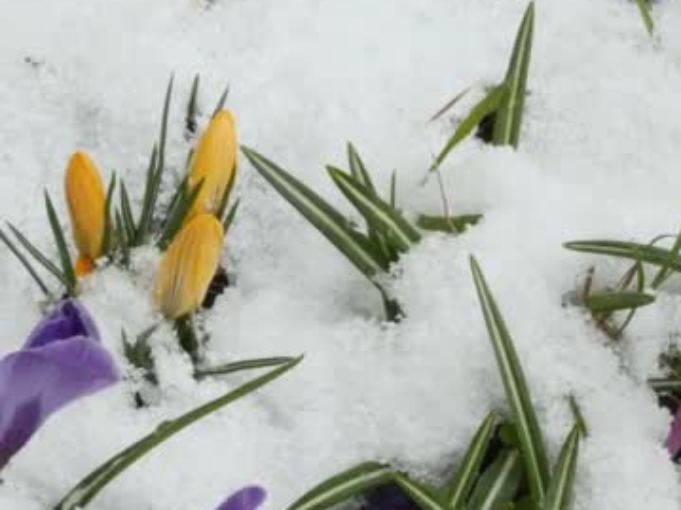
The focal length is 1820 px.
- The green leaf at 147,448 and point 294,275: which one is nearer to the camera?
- The green leaf at 147,448
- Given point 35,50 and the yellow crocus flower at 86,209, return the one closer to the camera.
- The yellow crocus flower at 86,209
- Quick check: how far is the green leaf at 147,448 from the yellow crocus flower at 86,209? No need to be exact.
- 7 cm
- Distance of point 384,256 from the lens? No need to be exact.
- 47 cm
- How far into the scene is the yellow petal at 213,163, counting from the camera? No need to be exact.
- 45 cm
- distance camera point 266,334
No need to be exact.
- 46 cm
